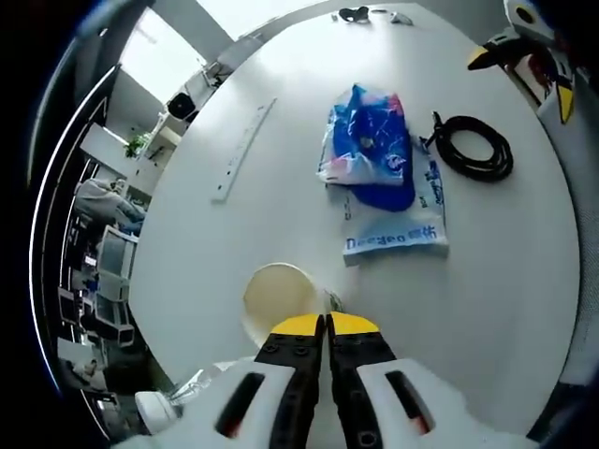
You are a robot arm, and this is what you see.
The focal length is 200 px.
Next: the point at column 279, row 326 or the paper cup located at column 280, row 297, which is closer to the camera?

The point at column 279, row 326.

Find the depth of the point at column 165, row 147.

3.000 m.

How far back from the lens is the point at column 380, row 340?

0.074 m.

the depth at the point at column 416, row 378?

0.046 m.

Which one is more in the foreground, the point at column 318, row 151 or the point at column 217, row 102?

The point at column 318, row 151.

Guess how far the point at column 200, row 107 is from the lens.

1.612 m.

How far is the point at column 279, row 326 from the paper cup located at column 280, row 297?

0.043 m.

